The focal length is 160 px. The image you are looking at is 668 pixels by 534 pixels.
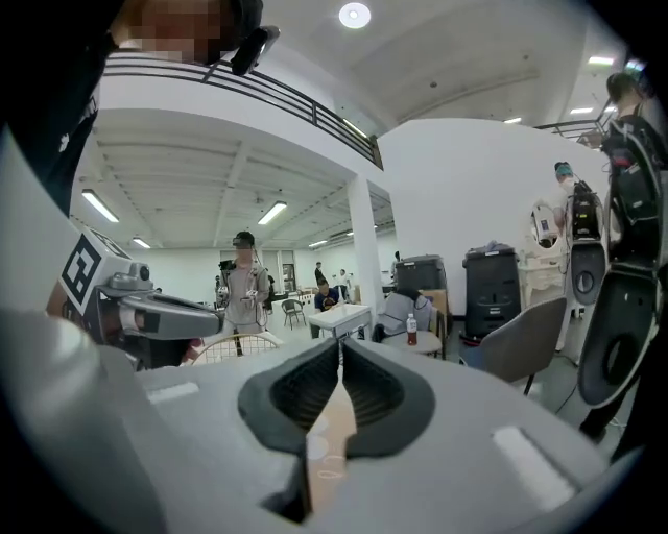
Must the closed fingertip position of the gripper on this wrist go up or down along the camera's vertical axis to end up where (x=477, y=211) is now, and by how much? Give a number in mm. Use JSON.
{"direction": "up", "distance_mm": 730}

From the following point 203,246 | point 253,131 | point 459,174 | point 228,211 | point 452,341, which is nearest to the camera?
point 253,131

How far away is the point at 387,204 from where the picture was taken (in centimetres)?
383.3

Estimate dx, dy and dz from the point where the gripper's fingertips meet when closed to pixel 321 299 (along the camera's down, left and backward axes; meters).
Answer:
(0.576, 0.259, -2.293)

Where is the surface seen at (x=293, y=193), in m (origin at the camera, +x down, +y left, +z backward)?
(-1.252, 0.847, -2.744)

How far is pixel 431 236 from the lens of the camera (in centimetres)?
217.2

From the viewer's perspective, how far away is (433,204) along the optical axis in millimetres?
2123

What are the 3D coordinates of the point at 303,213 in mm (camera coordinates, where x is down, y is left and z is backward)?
(-1143, 872, -3676)

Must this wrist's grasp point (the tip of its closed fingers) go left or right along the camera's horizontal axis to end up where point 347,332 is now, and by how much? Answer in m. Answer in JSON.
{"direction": "right", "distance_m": 0.095}

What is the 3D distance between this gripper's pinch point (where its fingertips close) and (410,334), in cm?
104.2

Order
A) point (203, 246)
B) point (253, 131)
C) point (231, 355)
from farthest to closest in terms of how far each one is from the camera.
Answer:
1. point (203, 246)
2. point (253, 131)
3. point (231, 355)

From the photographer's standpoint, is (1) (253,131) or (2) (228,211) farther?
(2) (228,211)

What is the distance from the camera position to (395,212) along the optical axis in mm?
2592

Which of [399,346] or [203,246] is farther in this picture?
[203,246]

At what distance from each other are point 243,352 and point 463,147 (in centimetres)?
361.0

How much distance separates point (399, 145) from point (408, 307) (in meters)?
2.85

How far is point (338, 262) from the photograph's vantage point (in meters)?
5.71

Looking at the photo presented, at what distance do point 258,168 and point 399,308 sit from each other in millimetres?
2444

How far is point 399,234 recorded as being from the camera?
2.55m

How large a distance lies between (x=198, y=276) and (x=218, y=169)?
3.92 m

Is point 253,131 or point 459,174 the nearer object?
point 253,131

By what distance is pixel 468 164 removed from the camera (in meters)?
1.69

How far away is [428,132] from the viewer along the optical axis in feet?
6.61

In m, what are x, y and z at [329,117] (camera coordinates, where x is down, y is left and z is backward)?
(-2.370, 0.160, -2.054)

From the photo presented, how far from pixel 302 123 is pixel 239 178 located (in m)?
1.25

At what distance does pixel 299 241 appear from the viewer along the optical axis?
5.11 m

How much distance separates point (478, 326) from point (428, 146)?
2.72 metres
